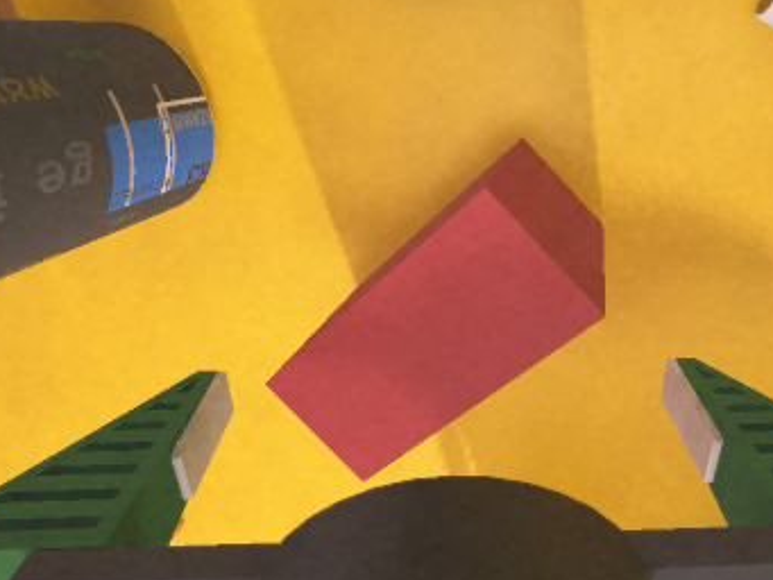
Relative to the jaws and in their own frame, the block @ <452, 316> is 0.1 cm right, 1.0 cm up and 1.3 cm forward.
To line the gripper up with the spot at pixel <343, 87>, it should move 3.6 cm left and 5.1 cm up.
